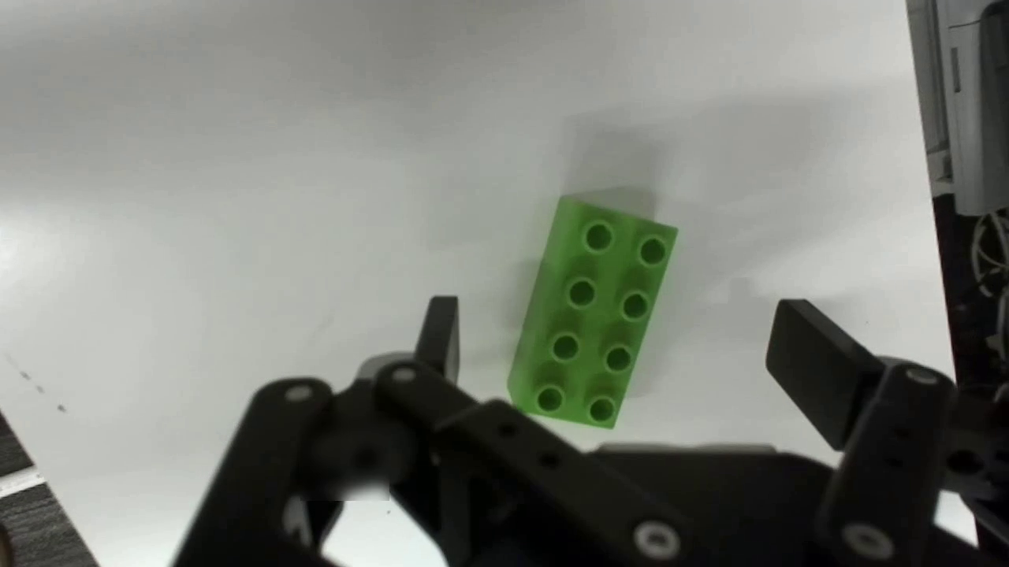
The green brick at (589, 319) width?
a. 0.017 metres
b. 0.008 metres
c. 0.083 metres
d. 0.038 metres
-> d
What would the green brick at (589, 319) measure tip to tip?
a. 0.034 metres
b. 0.068 metres
c. 0.137 metres
d. 0.274 metres
-> b
How far away from the viewer does the green brick at (589, 319) sit?
a. 0.382 metres
b. 0.180 metres
-> b
